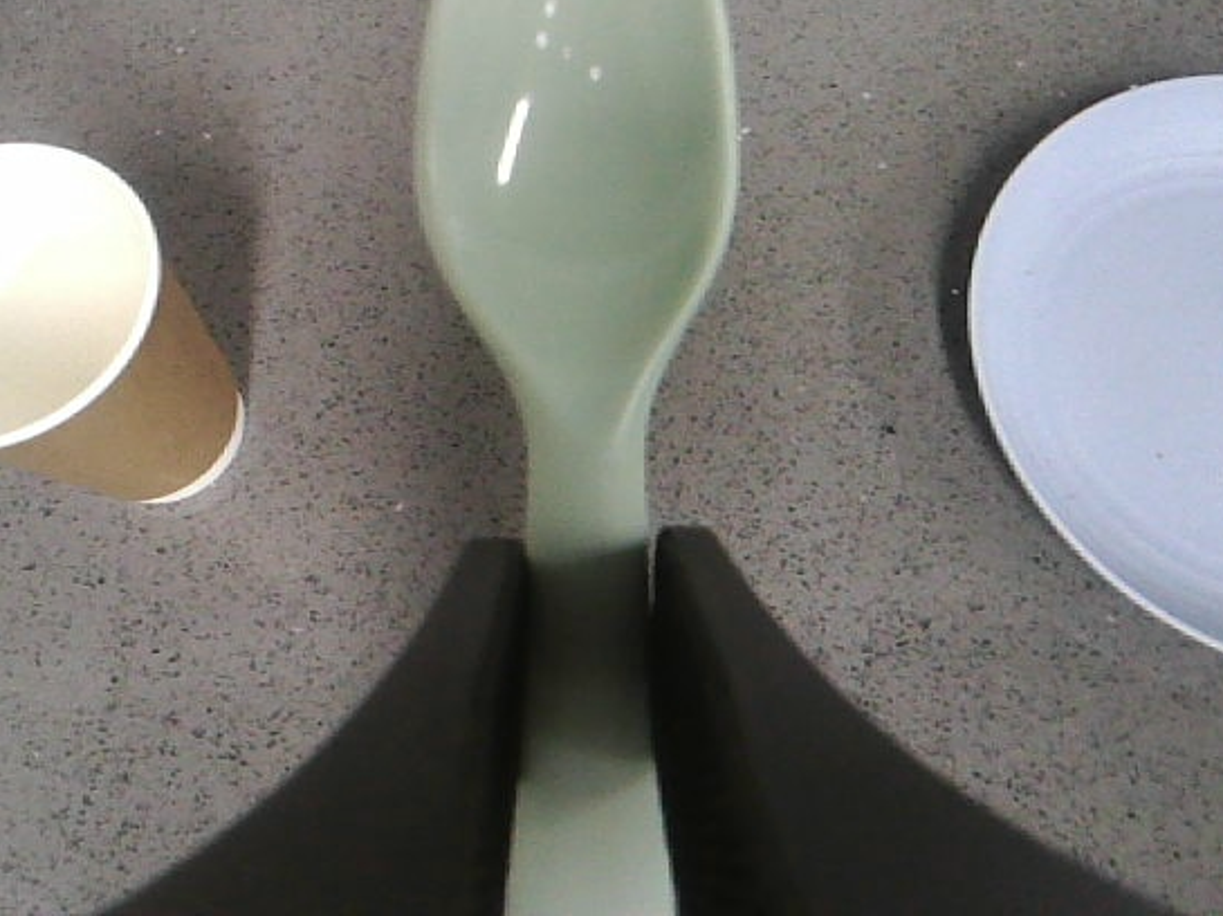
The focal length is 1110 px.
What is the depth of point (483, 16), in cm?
13.0
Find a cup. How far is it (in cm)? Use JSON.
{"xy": [52, 353], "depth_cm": 38.9}
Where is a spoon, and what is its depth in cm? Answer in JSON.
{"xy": [575, 151], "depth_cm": 12.7}
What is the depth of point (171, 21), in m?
0.48
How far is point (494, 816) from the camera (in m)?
0.08
